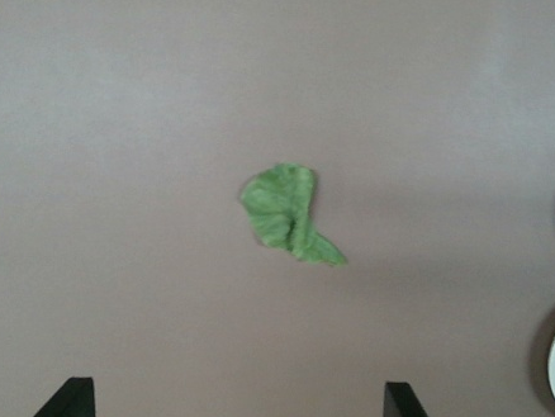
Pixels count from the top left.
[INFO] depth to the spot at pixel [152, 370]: 62.5 cm.
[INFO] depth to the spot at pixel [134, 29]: 57.4 cm.
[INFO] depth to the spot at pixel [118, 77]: 58.0 cm.
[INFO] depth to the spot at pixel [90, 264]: 60.6 cm.
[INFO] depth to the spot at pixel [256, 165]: 59.9 cm.
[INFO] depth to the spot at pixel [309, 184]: 58.5 cm.
